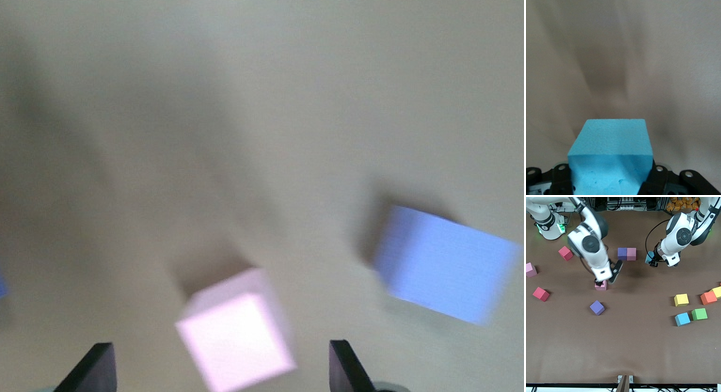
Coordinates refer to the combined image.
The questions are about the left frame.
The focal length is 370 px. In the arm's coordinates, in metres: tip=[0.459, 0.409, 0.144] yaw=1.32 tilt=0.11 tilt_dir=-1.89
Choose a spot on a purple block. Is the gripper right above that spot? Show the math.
Purple block: pixel (447, 264)
Going straight down, the gripper lands at: (250, 264)
Gap right in the picture ≈ 0.134 m
Gap up in the picture ≈ 0.017 m
Picture right, in the arm's axes = (cos(yaw), sin(yaw)) = (cos(1.32), sin(1.32)) = (0.248, 0.969)
Picture up, in the arm's axes = (-sin(yaw), cos(yaw)) = (-0.969, 0.248)
Move = gap right × picture right + gap up × picture up = 0.134 × (0.248, 0.969) + 0.017 × (-0.969, 0.248) = (0.017, 0.134) m
Target = tip + move = (0.459, 0.409) + (0.017, 0.134) = (0.476, 0.543) m
Length of the move = √(0.017² + 0.134²) = 0.135 m
Lined up (within 0.02 m)? 0.135 ≥ 0.02, so no
